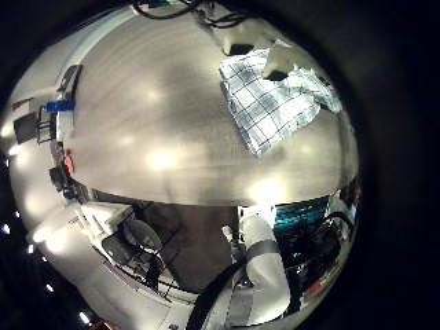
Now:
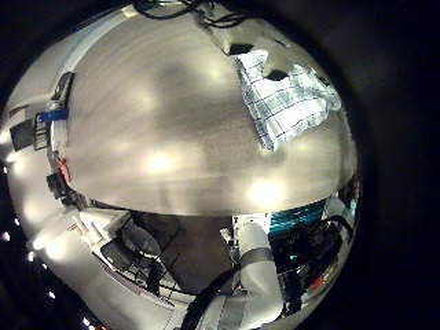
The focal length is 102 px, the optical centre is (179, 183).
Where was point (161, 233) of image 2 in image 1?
[162, 228]
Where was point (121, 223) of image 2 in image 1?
[123, 217]
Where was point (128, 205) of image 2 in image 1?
[131, 194]
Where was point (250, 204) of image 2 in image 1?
[252, 196]
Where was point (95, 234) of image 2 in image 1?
[96, 227]
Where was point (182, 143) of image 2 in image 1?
[186, 134]
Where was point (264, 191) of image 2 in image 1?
[266, 184]
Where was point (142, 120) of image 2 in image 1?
[148, 112]
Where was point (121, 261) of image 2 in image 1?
[121, 255]
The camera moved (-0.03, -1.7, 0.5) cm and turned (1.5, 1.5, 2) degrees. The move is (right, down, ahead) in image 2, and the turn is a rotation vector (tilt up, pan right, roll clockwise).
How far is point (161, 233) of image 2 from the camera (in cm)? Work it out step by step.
In image 1: (162, 228)
Lens distortion: small
Corrected for the turn = (162, 228) rotated by (-1.5, -1.5, -2) degrees = (161, 232)
Parallax in y = 232 - 233 = -1 px, too small to triangulate
Depth: about 154.5 cm
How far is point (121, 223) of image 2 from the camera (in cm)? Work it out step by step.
In image 1: (123, 217)
Lens distortion: too large to triangulate
Depth: about 128.5 cm
